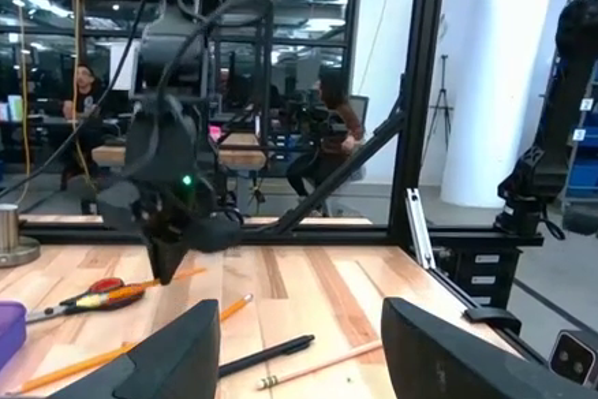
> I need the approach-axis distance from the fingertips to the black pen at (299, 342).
The black pen at (299, 342) is 31.3 centimetres ahead.
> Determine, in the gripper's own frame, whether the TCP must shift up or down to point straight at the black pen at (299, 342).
Move down.
